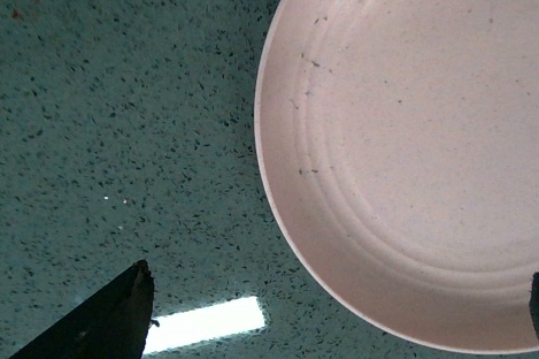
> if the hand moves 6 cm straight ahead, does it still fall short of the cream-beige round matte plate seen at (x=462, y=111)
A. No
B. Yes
B. Yes
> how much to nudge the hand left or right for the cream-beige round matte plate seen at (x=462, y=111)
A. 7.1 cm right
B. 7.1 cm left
A. 7.1 cm right
